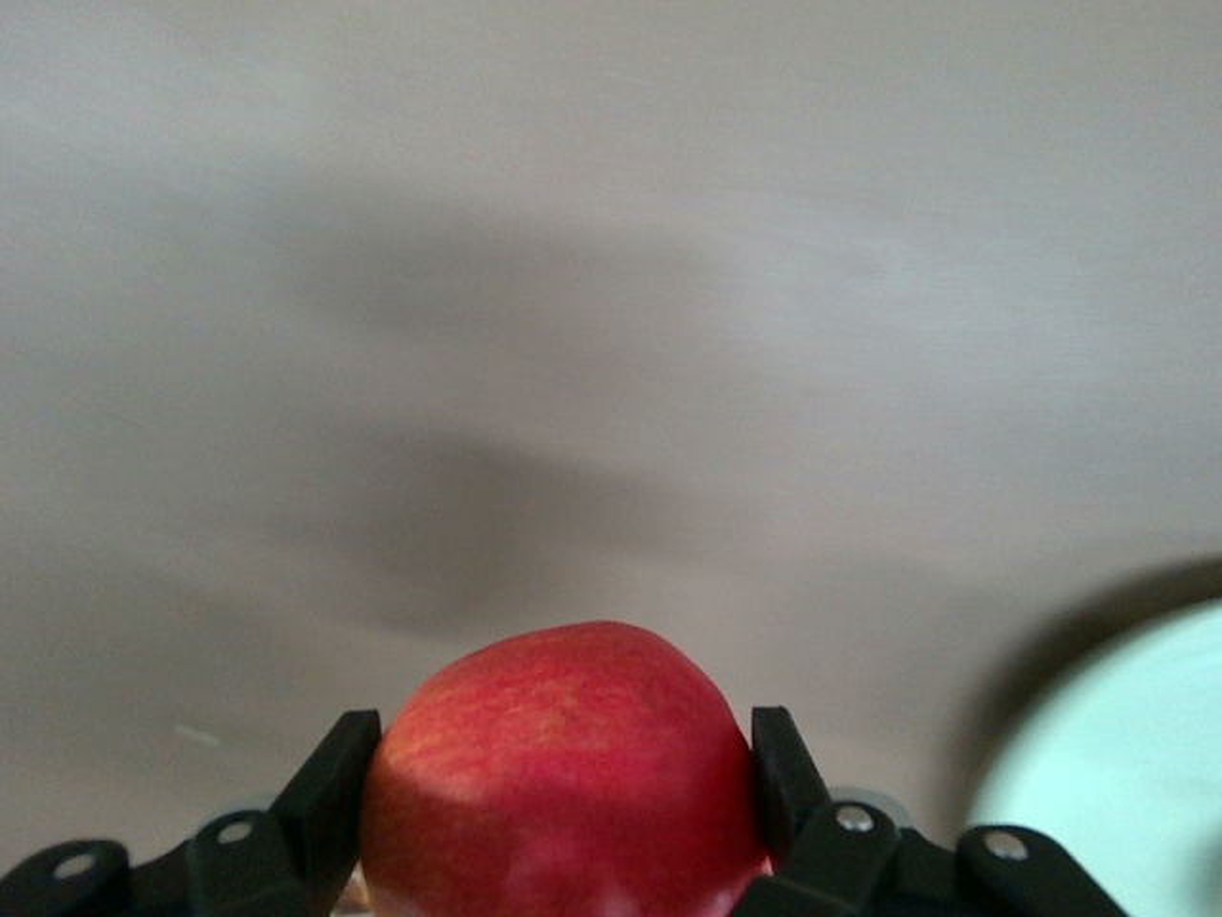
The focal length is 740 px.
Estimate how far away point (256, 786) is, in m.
0.324
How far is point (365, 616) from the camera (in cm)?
30.2
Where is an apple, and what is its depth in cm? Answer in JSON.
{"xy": [562, 772], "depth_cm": 12.5}
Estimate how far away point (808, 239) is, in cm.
25.7
